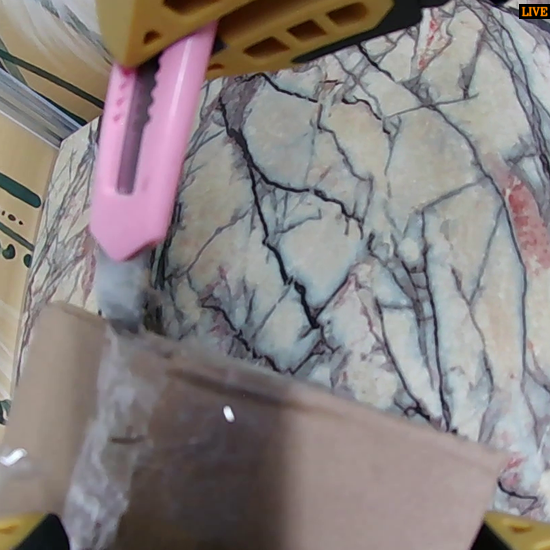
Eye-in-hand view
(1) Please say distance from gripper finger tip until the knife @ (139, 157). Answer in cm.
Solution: 8.9 cm
